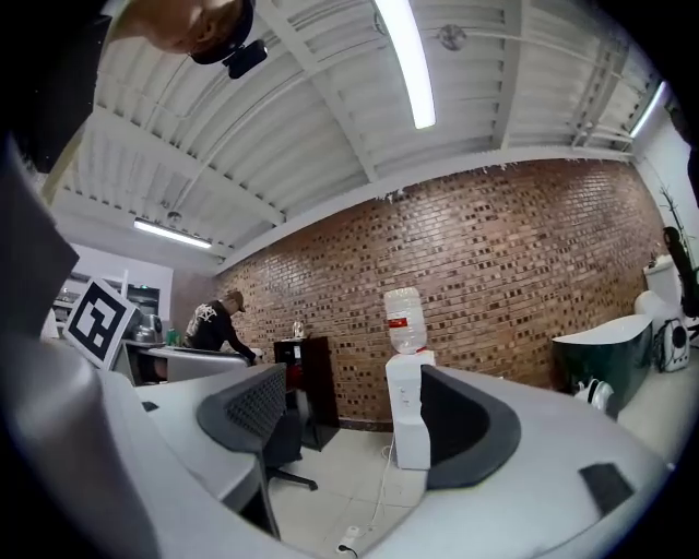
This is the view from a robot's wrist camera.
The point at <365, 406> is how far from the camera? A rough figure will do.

1.4 m

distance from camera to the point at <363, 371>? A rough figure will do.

1.5 m

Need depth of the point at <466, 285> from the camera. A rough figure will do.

1.3 m

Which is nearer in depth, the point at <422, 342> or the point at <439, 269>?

The point at <422, 342>

